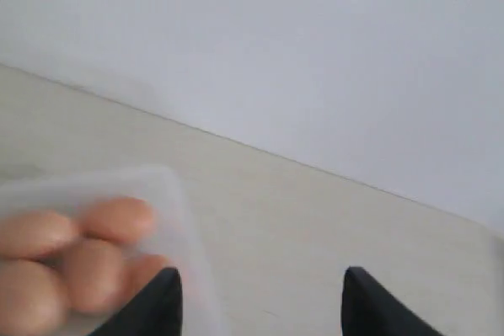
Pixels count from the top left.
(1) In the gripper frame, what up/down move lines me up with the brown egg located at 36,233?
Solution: down: 6.2 cm
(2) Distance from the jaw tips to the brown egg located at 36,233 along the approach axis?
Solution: 16.3 cm
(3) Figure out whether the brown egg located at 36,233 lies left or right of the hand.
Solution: left
